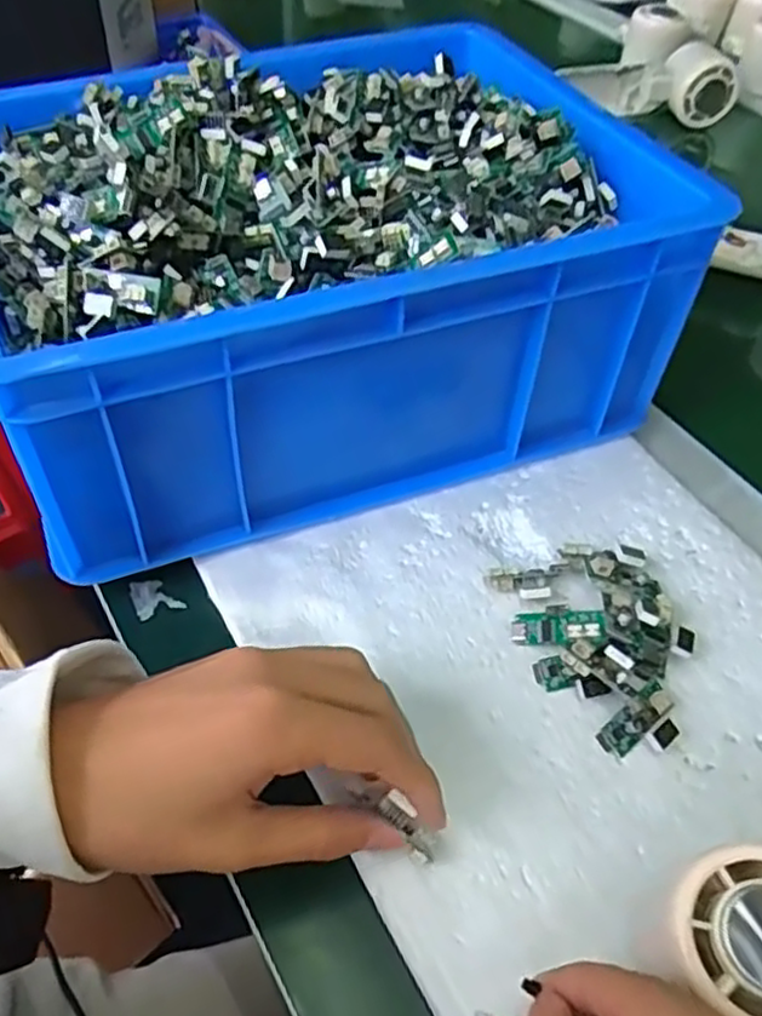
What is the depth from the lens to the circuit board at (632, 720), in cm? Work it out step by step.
Edges: (596, 737), (672, 718)
Physical span across the line of sight ≈ 3.3 cm
Span in the image = √((672 − 596)² + (737 − 718)²) = 78 px
Focal length ≈ 790 px
Distance = focal length × physical span ÷ span in the image = 790 × 3.3 ÷ 78 = 33.4 cm
